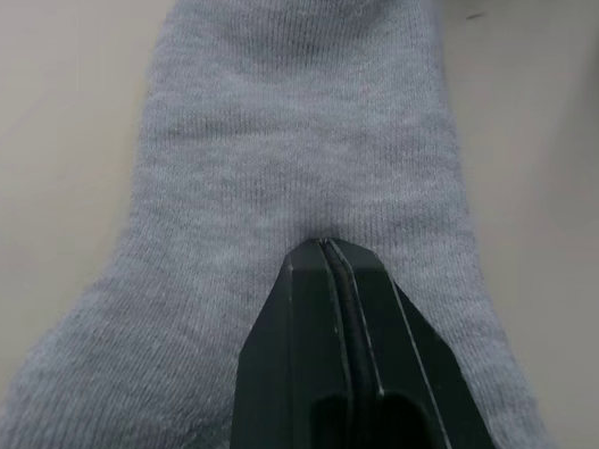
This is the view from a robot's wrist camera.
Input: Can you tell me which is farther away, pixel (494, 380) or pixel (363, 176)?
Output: Pixel (363, 176)
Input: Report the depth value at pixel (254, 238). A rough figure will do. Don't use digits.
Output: Ninety-four millimetres
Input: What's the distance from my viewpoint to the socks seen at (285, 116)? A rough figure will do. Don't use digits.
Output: One hundred eight millimetres
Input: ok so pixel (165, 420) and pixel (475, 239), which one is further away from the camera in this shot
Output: Pixel (475, 239)
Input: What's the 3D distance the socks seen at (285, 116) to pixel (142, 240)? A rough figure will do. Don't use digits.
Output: Forty-five millimetres
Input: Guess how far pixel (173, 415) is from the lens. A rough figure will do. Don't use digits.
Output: Seventy millimetres
